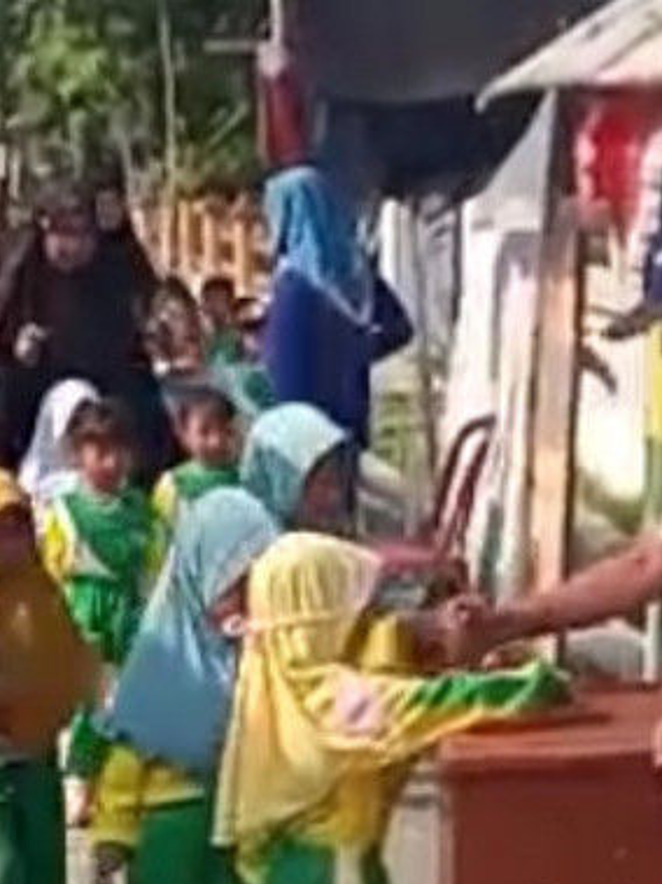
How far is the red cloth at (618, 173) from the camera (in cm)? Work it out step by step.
Edges: (624, 94), (596, 226)
Physical span: about 37.9 cm
Span in the image = sqrt((624 - 596)^2 + (226 - 94)^2) = 135 px
Focal length: about 3660 px
Distance = focal length * physical span / span in the image = 3660 * 37.9 / 135 = 1027.5 cm
